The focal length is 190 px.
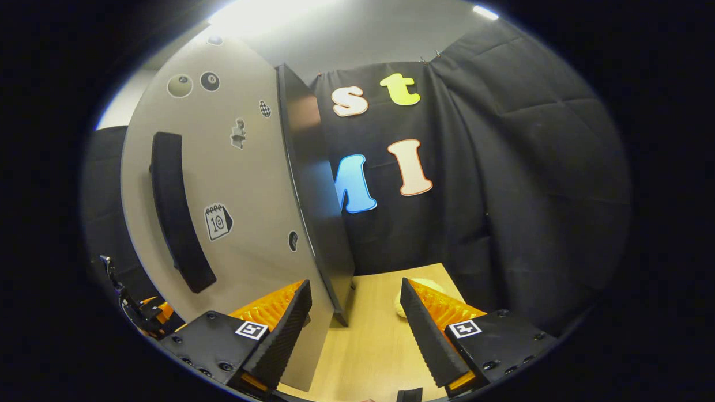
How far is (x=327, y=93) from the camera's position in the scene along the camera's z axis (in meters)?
0.863

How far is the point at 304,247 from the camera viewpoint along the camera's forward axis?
361 mm

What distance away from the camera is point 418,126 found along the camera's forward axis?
2.609ft

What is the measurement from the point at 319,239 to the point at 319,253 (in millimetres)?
39

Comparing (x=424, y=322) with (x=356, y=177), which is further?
(x=356, y=177)

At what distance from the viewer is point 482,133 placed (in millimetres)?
634

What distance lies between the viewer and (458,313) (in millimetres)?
77

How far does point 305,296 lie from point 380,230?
0.734 metres

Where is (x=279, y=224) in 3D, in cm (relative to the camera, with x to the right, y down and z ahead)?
(-13.4, 4.6, 29.5)

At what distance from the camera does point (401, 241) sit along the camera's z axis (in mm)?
833

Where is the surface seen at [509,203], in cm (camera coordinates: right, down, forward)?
(64.2, 0.3, 58.4)

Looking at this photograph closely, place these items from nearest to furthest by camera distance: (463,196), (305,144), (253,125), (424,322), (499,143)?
(424,322) < (253,125) < (305,144) < (499,143) < (463,196)

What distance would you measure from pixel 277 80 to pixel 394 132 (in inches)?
23.86

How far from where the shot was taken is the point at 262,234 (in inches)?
9.60

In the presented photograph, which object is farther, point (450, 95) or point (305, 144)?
point (450, 95)

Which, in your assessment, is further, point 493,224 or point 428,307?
point 493,224

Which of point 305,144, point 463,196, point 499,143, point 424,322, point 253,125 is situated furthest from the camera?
point 463,196

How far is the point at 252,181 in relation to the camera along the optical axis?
245mm

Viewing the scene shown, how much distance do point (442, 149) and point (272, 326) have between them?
2.970 ft

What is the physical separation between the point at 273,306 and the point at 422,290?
0.103 m

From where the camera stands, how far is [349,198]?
831 mm

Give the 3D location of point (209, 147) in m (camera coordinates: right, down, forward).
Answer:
(-0.177, -0.075, 0.159)

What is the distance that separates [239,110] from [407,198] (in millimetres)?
749
